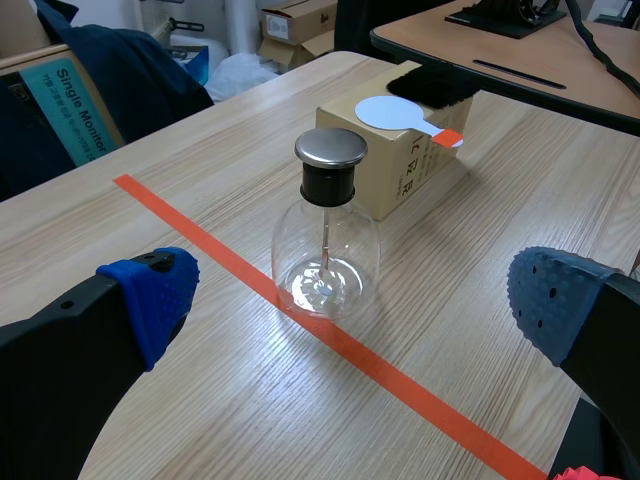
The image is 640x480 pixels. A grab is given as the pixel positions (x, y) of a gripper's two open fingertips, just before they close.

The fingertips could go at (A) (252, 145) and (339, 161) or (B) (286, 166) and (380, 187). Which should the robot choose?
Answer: B

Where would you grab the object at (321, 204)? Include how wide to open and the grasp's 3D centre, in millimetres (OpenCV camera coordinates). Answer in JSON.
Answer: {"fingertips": [[280, 180], [379, 176]], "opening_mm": 73, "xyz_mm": [5, -51, 289]}

